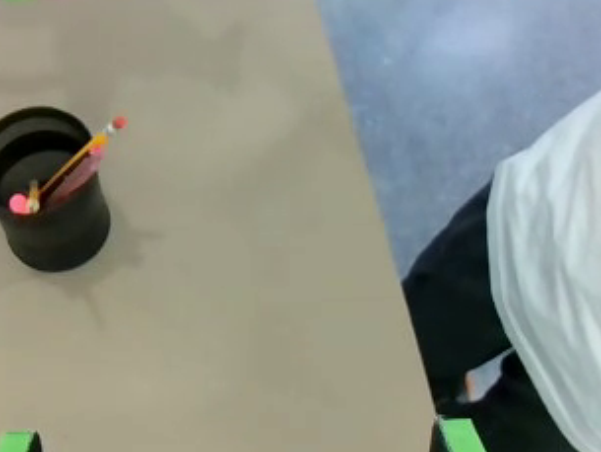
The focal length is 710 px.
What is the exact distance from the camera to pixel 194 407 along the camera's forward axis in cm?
48.2

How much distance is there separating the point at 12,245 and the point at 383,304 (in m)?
0.278

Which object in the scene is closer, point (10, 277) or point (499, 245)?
point (10, 277)

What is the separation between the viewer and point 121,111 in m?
0.581

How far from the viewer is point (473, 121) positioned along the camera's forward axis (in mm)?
1810

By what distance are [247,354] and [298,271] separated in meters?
0.076

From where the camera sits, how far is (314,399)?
497 millimetres

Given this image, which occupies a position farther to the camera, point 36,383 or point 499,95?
point 499,95

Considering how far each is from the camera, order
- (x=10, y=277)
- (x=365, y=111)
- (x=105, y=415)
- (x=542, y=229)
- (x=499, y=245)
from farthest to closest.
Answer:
(x=365, y=111)
(x=499, y=245)
(x=542, y=229)
(x=10, y=277)
(x=105, y=415)

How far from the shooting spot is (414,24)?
1929mm

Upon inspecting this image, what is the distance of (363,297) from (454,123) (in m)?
1.346

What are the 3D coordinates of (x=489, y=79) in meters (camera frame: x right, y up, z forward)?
(0.519, 0.395, 1.882)

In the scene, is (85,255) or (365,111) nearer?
(85,255)

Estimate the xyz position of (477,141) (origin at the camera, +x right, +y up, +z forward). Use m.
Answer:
(0.454, 0.215, 1.783)

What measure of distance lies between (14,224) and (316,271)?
0.735 ft

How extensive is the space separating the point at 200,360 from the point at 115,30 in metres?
0.314

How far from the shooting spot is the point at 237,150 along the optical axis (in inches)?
22.73

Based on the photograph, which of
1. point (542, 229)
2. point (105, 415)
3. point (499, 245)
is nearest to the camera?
point (105, 415)

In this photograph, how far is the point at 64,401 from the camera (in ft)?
1.542

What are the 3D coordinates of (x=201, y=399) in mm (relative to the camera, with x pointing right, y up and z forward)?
(-68, -121, 486)

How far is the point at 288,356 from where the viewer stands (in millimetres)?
508

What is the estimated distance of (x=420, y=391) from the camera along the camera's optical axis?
20.01 inches

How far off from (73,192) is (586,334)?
0.409 metres
